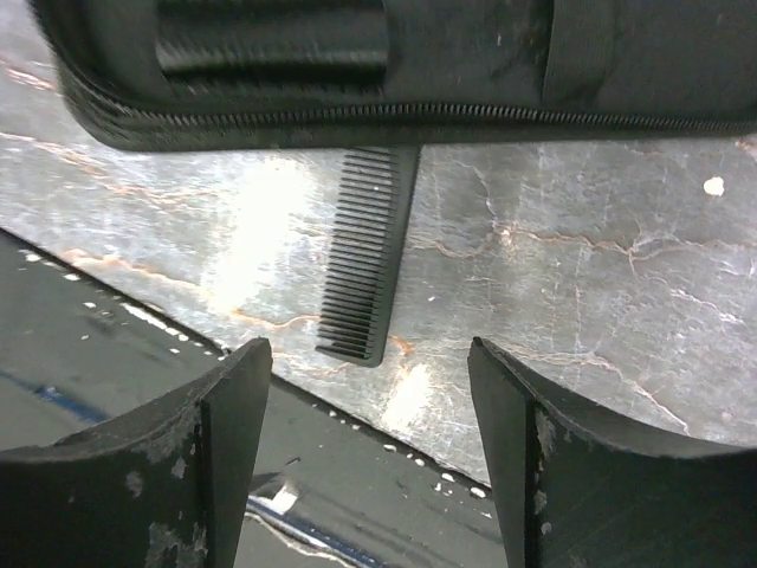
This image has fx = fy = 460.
Aligning the TCP with the black fabric pouch requires a shift to the right.
Distance from the claw tips to the black straight comb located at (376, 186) is estimated at 66 mm.
The estimated depth of the black fabric pouch from the camera is 140 mm.
